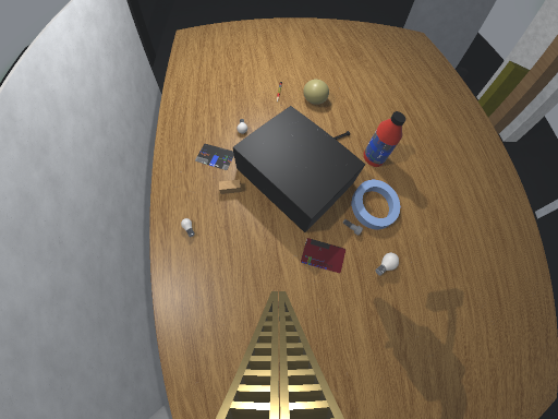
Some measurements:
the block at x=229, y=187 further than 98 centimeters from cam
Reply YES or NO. NO
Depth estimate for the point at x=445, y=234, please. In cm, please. 53.8 centimeters
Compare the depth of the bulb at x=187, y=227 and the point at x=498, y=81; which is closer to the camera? The bulb at x=187, y=227
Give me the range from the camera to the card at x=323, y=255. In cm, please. 50.8 centimeters
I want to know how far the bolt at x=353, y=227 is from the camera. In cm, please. 51.9 centimeters
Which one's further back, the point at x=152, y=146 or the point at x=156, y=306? The point at x=152, y=146
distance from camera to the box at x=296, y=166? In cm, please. 48.3 centimeters
